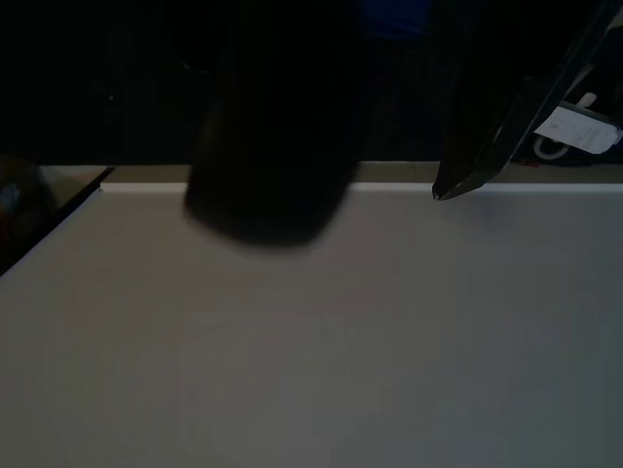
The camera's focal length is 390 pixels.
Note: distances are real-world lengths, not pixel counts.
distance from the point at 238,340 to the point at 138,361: 10 cm
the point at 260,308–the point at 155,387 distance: 14 cm
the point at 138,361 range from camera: 40 cm
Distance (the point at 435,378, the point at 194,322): 26 cm
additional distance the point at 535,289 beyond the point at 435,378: 9 cm
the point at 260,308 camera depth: 45 cm
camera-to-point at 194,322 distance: 44 cm
